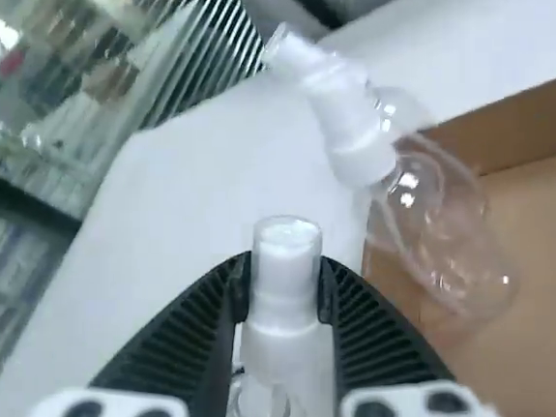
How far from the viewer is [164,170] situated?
1.962 ft

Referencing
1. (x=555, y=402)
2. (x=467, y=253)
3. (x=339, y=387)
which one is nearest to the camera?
(x=339, y=387)

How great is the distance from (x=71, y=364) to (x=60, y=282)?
18.1cm

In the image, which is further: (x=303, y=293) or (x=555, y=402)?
(x=555, y=402)

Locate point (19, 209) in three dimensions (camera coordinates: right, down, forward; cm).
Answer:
(-37.7, 0.1, 65.7)

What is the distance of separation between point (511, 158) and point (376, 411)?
0.226m

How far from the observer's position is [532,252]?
0.226 m

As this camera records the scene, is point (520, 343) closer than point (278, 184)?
Yes

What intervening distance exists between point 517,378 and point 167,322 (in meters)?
0.176

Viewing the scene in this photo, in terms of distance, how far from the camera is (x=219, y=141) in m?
0.535

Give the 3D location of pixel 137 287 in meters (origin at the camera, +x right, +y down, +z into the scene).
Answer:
(-0.148, 0.084, 0.468)

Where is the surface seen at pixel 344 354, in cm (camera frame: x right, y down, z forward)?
(1.4, 3.1, 9.1)

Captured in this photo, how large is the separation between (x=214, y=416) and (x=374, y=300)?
0.046 meters

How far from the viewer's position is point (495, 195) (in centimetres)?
25.7

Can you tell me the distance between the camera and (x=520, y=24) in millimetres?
313

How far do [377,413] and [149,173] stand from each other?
0.598 metres

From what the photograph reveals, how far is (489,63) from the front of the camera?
312 mm

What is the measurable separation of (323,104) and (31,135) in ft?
2.246

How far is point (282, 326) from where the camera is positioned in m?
0.133

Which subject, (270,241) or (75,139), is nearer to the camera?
(270,241)

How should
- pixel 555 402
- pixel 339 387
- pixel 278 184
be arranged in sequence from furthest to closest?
pixel 278 184
pixel 555 402
pixel 339 387

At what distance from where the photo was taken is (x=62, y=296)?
1.938 ft

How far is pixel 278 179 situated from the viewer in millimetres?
403
